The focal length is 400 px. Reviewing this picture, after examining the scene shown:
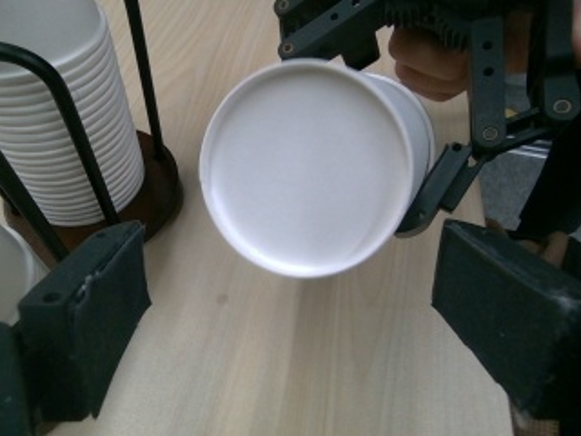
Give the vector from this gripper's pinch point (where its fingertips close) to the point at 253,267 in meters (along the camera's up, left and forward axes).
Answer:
(-0.022, 0.021, 0.116)

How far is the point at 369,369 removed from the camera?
203 mm

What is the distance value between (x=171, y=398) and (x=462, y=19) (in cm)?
20.3

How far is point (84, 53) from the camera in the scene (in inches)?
6.15

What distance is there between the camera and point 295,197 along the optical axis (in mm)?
103

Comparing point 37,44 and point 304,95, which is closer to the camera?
point 304,95

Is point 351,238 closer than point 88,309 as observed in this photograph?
No

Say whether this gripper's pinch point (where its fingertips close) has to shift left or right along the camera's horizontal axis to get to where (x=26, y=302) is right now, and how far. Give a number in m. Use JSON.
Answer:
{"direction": "left", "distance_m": 0.042}

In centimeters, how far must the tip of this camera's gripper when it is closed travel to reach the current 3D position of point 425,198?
6.3

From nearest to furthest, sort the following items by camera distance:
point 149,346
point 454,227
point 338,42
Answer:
point 454,227
point 338,42
point 149,346

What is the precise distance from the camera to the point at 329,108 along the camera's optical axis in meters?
0.096

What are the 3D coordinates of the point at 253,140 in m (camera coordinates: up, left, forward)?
(0.020, 0.010, 0.102)

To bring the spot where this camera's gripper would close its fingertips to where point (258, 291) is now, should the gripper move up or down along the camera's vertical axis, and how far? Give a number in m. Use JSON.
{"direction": "down", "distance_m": 0.034}

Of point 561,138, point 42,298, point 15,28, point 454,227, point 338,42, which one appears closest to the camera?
point 42,298

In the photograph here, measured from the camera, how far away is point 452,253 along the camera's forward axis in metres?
0.094

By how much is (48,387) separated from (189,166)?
220 millimetres

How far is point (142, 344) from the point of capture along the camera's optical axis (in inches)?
7.65

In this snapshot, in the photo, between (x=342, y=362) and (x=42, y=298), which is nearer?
(x=42, y=298)

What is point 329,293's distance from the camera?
226mm

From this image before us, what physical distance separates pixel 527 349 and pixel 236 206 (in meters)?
0.070

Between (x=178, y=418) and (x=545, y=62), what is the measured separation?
0.202 meters

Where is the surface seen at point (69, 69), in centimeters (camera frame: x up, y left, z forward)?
(6.1, 9.1, 15.3)

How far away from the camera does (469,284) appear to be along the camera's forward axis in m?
0.088

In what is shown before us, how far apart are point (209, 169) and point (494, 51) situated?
0.374 feet

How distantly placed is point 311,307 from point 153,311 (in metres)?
0.086

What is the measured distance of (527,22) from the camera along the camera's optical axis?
0.156 meters

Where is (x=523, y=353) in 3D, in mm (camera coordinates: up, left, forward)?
(-23, -40, 72)
